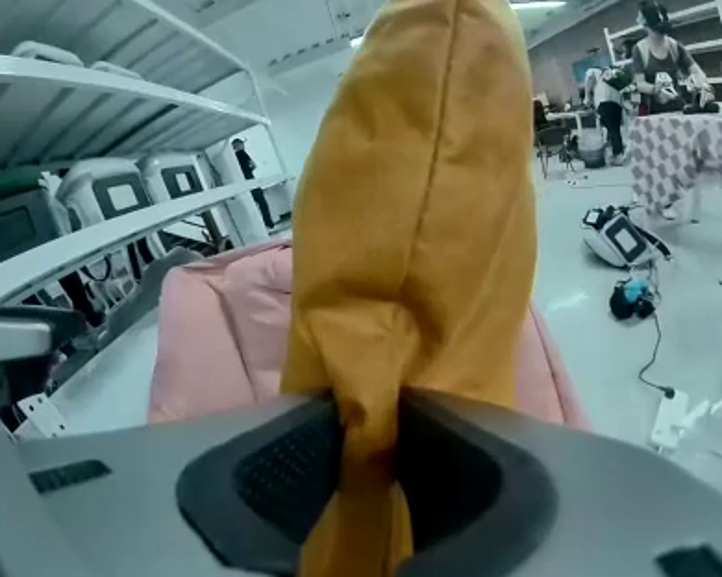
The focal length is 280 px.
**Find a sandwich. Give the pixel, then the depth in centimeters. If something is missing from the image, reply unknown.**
unknown

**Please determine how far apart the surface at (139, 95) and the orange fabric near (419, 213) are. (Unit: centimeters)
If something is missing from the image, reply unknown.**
110.1

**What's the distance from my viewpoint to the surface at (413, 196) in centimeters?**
7.7

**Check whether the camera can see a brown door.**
no

